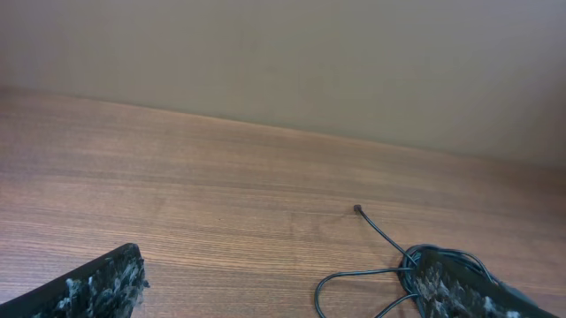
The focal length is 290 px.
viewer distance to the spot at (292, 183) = 45.1 cm
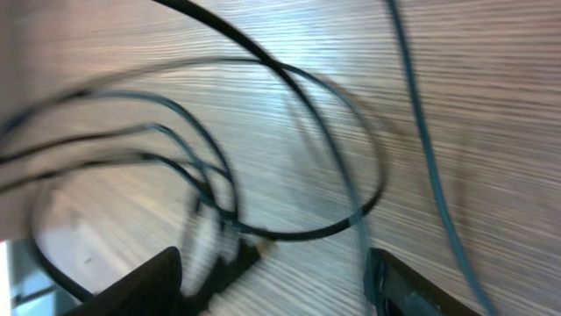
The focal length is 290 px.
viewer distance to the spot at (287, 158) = 20.8 cm
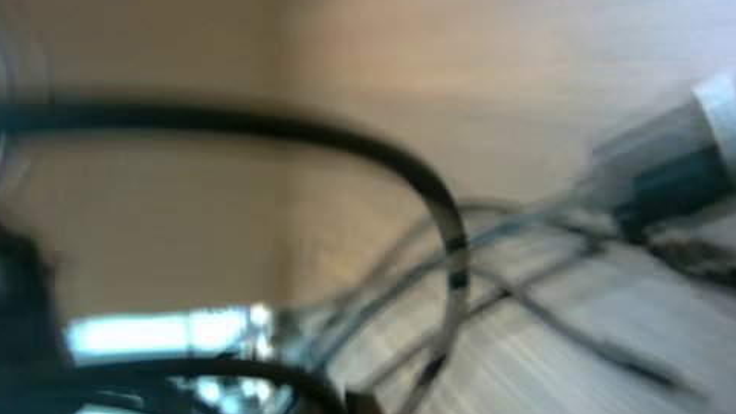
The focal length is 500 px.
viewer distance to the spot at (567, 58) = 23.8 cm
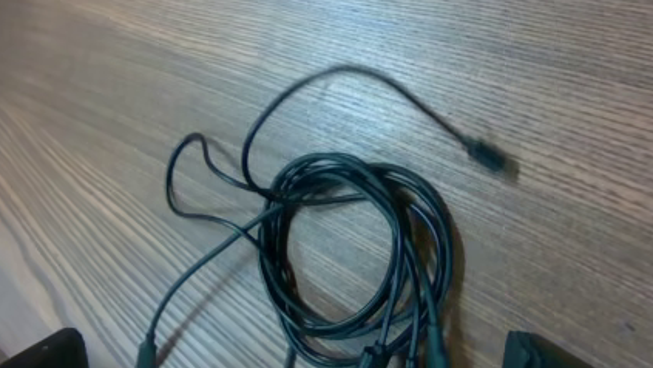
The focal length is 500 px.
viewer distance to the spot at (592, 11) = 22.5 cm
